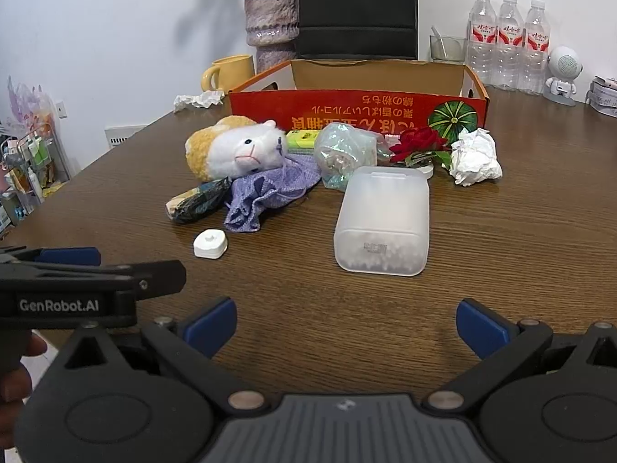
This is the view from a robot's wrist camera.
1. Who's closer to the camera, the toy at x=236, y=147 or the frosted plastic tub at x=381, y=234?
the frosted plastic tub
2. I'm wondering whether the frosted plastic tub at x=381, y=234 is less wide than 30 mm. Return a boolean.
false
3. Give the depth of the box at x=378, y=96 relative to the camera.
374 mm
4. In three-dimensional space, how far apart are the frosted plastic tub at x=381, y=234 and the toy at x=236, y=147?
168 mm
